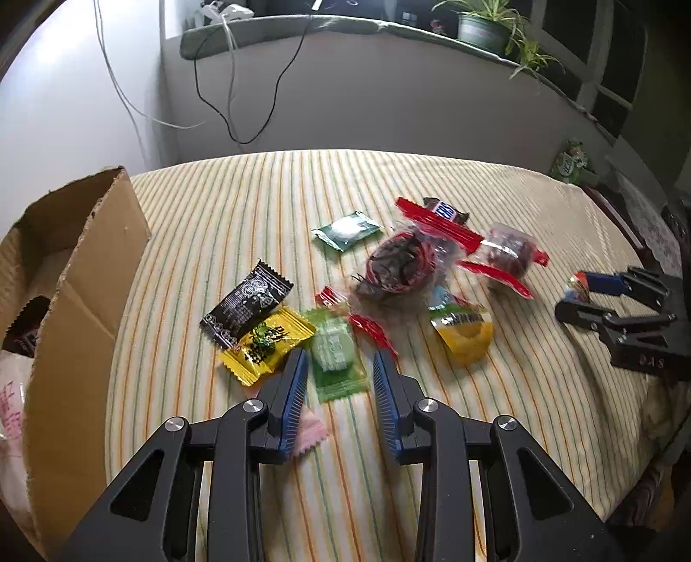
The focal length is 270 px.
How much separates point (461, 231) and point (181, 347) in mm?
166

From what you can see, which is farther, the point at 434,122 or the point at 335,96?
the point at 434,122

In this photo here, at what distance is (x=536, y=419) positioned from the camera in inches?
4.23

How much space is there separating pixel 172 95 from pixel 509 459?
708mm

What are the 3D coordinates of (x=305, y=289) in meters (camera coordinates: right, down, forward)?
(-0.020, 0.001, 0.153)

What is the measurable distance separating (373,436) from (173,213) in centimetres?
21.9

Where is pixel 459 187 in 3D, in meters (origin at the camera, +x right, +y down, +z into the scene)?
(0.124, -0.103, 0.242)

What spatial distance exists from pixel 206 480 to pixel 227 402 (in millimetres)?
41

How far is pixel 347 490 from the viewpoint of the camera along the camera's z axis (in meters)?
0.088

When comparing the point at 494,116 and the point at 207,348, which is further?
the point at 494,116

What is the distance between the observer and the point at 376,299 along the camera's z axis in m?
0.135

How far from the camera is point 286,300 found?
0.483 ft

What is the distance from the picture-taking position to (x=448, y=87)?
467 mm

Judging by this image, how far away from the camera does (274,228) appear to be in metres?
0.181

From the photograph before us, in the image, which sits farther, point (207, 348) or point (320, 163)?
point (320, 163)

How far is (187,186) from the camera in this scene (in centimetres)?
21.1

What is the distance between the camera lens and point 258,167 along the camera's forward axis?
232mm

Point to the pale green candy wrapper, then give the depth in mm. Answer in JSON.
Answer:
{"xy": [334, 356], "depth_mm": 125}
